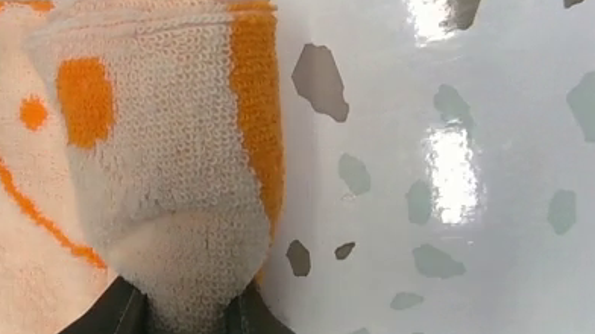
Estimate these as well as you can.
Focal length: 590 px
Question: which way to nudge the arm for the towel located at column 93, row 146, left or right
Answer: Left.

